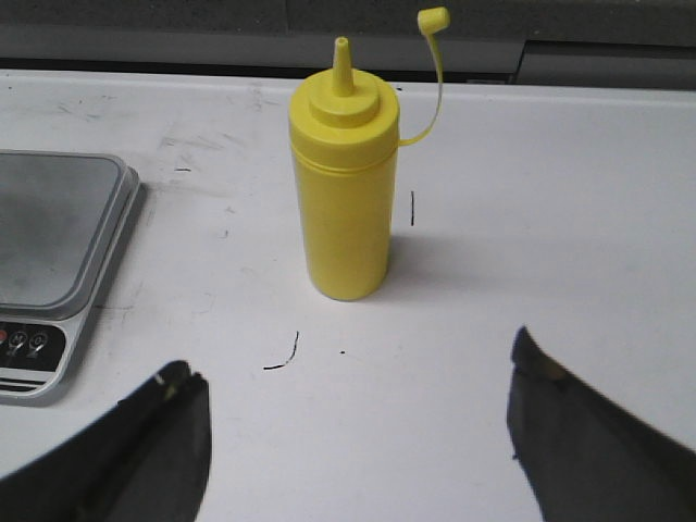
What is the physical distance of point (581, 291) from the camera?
0.403 metres

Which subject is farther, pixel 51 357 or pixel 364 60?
pixel 364 60

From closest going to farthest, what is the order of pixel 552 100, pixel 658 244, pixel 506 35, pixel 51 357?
pixel 51 357 < pixel 658 244 < pixel 506 35 < pixel 552 100

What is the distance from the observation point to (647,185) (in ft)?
1.513

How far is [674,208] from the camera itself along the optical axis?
0.447 meters

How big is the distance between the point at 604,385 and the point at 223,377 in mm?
257

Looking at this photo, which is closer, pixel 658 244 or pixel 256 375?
pixel 256 375

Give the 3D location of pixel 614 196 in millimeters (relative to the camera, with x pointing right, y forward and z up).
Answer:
(228, 455, 44)

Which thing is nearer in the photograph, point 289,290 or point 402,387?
point 402,387

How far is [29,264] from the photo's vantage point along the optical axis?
384mm

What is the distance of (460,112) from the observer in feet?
1.695

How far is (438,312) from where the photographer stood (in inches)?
15.59

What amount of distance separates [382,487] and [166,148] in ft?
1.132

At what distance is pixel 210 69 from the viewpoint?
0.557m

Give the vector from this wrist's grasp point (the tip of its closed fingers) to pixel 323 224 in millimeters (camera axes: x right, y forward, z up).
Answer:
(-16, 209, 46)

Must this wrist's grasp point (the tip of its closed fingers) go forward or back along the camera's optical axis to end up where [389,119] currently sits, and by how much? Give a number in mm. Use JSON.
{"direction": "forward", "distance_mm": 163}

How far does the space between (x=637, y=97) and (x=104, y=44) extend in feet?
1.720

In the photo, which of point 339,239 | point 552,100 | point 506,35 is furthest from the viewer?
point 552,100

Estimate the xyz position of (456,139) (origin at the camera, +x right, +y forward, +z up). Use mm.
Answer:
(103, 496, 101)

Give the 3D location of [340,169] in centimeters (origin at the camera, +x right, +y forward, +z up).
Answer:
(-0.2, 28.4, 4.2)

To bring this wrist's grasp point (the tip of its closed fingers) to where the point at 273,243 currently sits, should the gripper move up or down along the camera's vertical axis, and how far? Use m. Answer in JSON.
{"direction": "up", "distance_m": 0.036}

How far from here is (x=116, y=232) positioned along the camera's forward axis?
0.419m

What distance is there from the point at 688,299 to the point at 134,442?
1.397ft

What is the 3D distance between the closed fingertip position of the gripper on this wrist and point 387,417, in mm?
249

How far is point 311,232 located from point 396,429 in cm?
13.9

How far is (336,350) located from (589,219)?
236 millimetres

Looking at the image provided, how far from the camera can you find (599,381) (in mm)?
364
